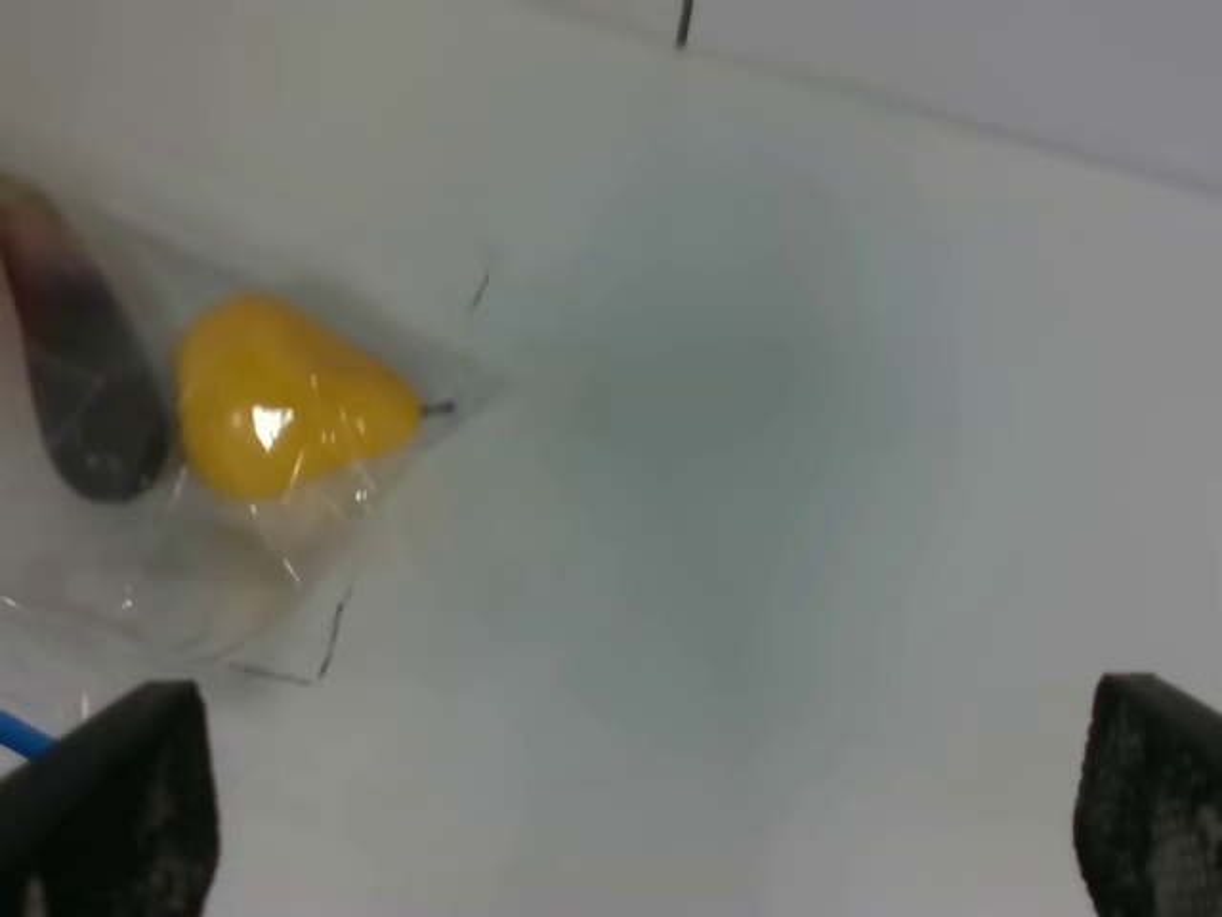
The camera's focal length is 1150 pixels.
Any idea how wide the yellow fruit at <281, 402> is? Report lengths in centimeters. No need to be exact. Digits only.
Answer:
8
What depth would a depth sensor at the camera report for the yellow fruit at <281, 402>? Report lengths in centimeters. No need to be exact. Digits only.
Answer:
45
